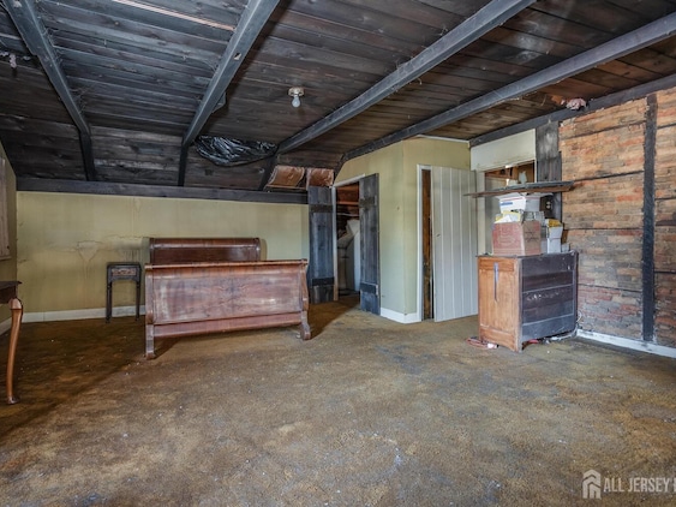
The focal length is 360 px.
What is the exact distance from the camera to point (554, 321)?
3.57m

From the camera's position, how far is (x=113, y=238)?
4.94 meters

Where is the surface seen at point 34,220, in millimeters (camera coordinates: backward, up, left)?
(-4571, 426, 3920)

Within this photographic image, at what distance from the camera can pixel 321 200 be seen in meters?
5.81

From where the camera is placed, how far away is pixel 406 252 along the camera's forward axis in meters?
4.51

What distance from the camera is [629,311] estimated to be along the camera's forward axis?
11.1 feet

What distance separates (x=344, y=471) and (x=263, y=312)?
2194 millimetres

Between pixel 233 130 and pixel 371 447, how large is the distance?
12.1 ft

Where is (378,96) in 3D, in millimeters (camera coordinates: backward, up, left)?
(-3002, 1283, -332)

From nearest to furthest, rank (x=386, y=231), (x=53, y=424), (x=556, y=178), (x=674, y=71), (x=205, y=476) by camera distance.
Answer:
(x=205, y=476)
(x=53, y=424)
(x=674, y=71)
(x=556, y=178)
(x=386, y=231)

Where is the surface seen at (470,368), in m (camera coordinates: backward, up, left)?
(-2.90, -0.90, -1.03)

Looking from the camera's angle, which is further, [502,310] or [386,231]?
[386,231]

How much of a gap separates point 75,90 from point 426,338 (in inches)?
155

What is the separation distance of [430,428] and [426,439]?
11 cm

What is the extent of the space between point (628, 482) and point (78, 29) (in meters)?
3.65

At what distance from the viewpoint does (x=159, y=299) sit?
10.5 feet

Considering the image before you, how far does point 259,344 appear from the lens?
3.57 m

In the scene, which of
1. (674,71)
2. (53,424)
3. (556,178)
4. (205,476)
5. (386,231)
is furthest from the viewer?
(386,231)

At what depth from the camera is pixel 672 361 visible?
3027mm

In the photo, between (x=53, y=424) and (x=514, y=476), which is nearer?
(x=514, y=476)

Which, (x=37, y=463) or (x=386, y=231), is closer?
(x=37, y=463)

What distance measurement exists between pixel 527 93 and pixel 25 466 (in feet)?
13.0

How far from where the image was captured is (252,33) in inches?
81.5
